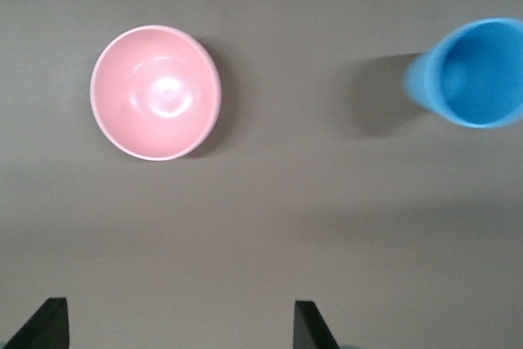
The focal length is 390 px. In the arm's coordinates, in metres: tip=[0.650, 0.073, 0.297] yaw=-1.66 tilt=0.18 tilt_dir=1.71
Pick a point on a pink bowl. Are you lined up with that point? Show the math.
Pink bowl: pixel (155, 90)
Where the gripper would land: (242, 178)
Error right in the picture ≈ -0.097 m
Error up in the picture ≈ 0.103 m
Picture right, in the arm's axes = (cos(yaw), sin(yaw)) = (cos(-1.66), sin(-1.66)) = (-0.089, -0.996)
Picture up, in the arm's axes = (-sin(yaw), cos(yaw)) = (0.996, -0.089)
Move = error right * picture right + error up * picture up = -0.097 * (-0.089, -0.996) + 0.103 * (0.996, -0.089) = (0.111, 0.087) m
Target = tip + move = (0.650, 0.073) + (0.111, 0.087) = (0.761, 0.160) m
Length of the move = sqrt(0.111^2 + 0.087^2) = 0.141 m
Lined up (within 0.02 m)? 0.141 >= 0.02, so no
